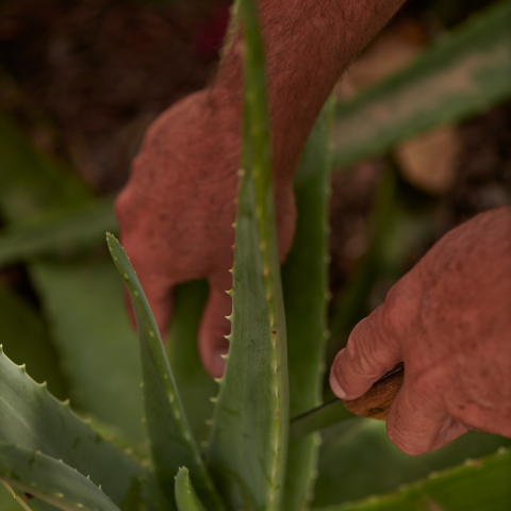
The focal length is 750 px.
camera-to-knife distance (millimetres): 337
distance camera to the wooden knife handle (millimetres): 322
which farther the spot at pixel (x=294, y=15) or the spot at pixel (x=394, y=351): spot at pixel (x=294, y=15)
the spot at pixel (x=468, y=377) camera distance (millimetres): 269
real distance the wooden knife handle at (x=378, y=395) to the knife at (x=356, y=407) (millimetres): 19
measured depth of the spot at pixel (x=211, y=342) (millimetres): 442
point-to-point distance the spot at pixel (x=394, y=351)–the spot at pixel (x=211, y=342) (millimetres): 170
